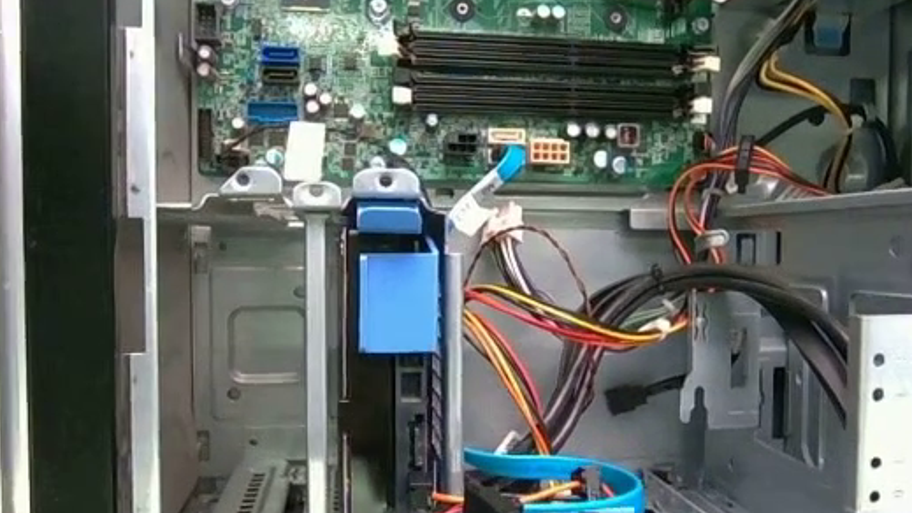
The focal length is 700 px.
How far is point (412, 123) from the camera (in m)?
0.324
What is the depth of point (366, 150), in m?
0.322
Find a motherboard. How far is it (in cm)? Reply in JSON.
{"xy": [403, 7], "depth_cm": 32.3}
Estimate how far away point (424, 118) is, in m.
0.324
